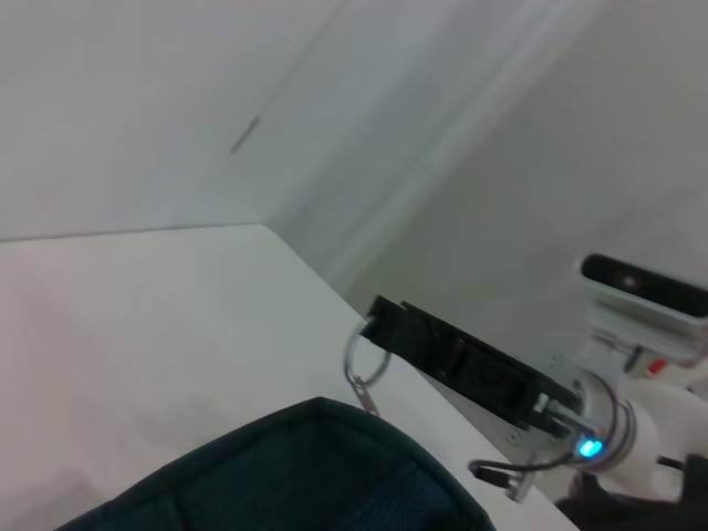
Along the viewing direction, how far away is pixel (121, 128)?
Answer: 47.9 centimetres
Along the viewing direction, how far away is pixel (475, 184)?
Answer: 158.9 centimetres
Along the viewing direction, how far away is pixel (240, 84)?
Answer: 54.5 centimetres
